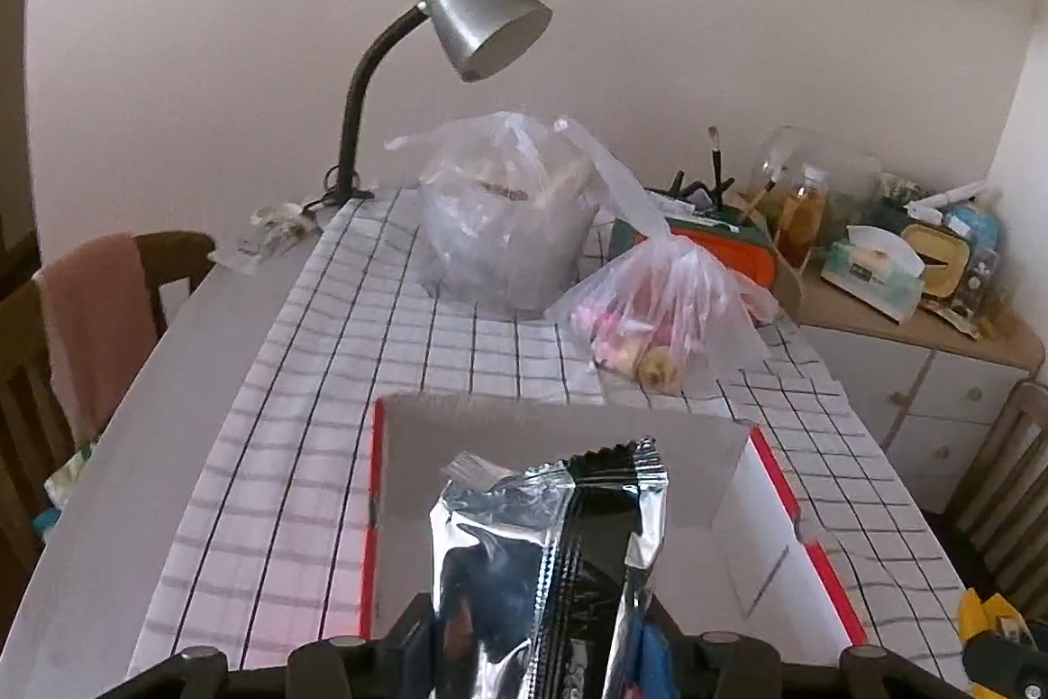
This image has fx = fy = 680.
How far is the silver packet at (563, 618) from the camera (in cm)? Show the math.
Physical span ≈ 3.9 cm
Opposite edges: (435, 613), (640, 622)
Apparent span = √((640 − 435)² + (622 − 613)²) = 205 px
Distance = focal length × physical span ÷ apparent span = 680 × 3.9 ÷ 205 = 12.9 cm
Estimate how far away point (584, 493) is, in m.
0.12
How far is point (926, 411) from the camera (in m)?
1.03
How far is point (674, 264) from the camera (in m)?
0.65
